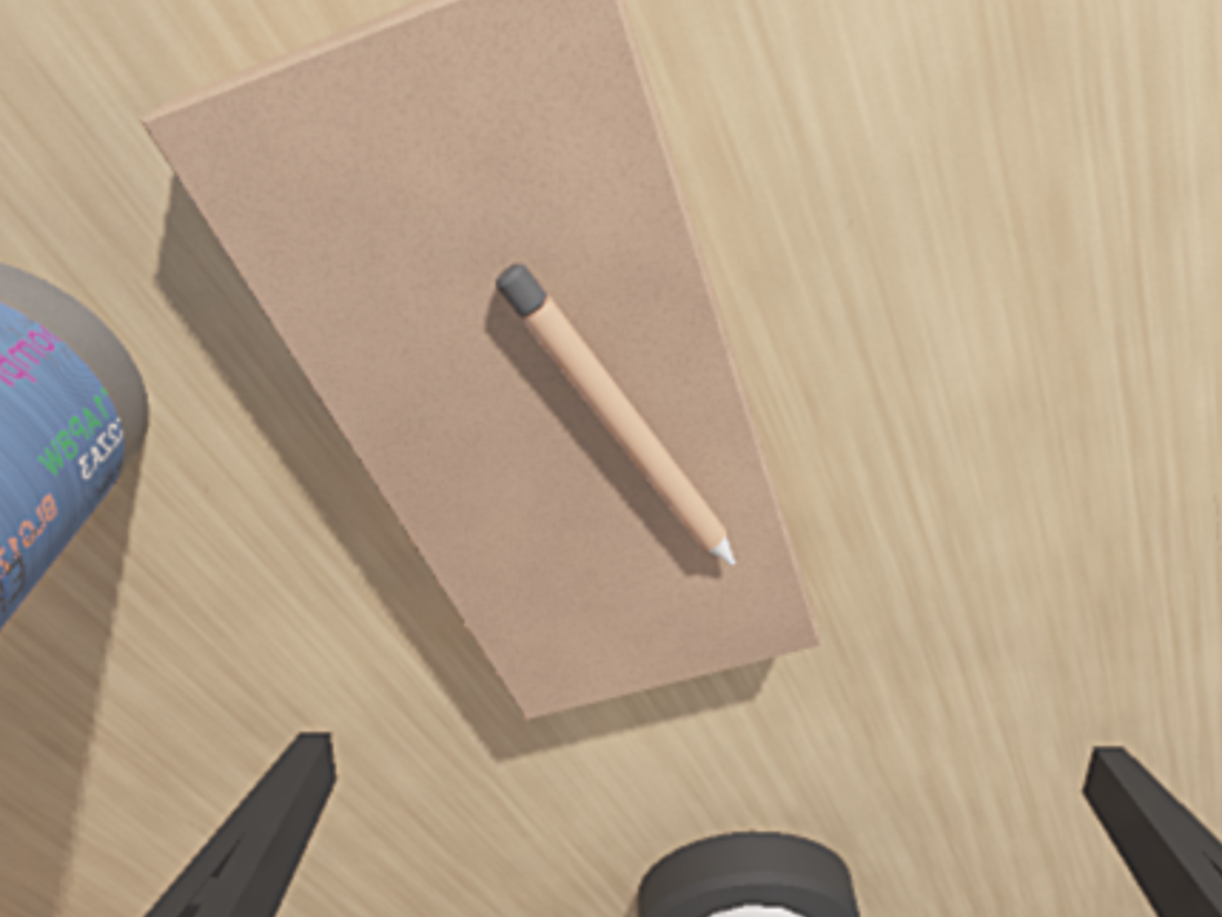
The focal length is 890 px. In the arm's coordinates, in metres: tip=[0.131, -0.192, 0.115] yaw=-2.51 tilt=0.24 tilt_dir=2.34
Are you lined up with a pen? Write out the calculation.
Pen: pixel (611, 405)
Spot straight below the gripper: (672, 374)
Gap right in the picture ≈ -0.014 m
Gap up in the picture ≈ -0.004 m
Picture right, in the arm's axes = (cos(yaw), sin(yaw)) = (cos(-2.51), sin(-2.51)) = (-0.807, -0.590)
Picture up, in the arm's axes = (-sin(yaw), cos(yaw)) = (0.590, -0.807)
Move = gap right × picture right + gap up × picture up = -0.014 × (-0.807, -0.590) + (-0.004) × (0.590, -0.807) = (0.009, 0.011) m
Goal = tip + move = (0.131, -0.192) + (0.009, 0.011) = (0.140, -0.181) m
Length of the move = √(0.009² + 0.011²) = 0.014 m
Lined up (within 0.02 m)? 0.014 < 0.02, so yes
